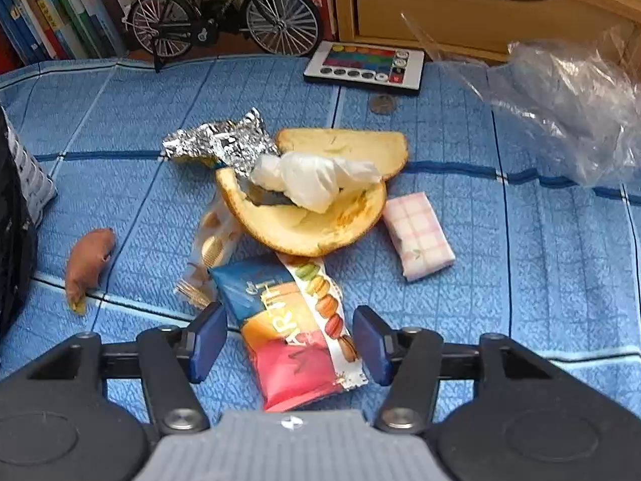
With col = 1 - int(2 * x / width), which index would the small pink checked packet near (x=418, y=230) get, column 1 or column 0?
(A) column 0
(B) column 1
-> (A) column 0
With col = 1 - int(2 * x / width), which index would the small pink checked packet near (x=418, y=230) get, column 1 or column 0?
(A) column 1
(B) column 0
-> (B) column 0
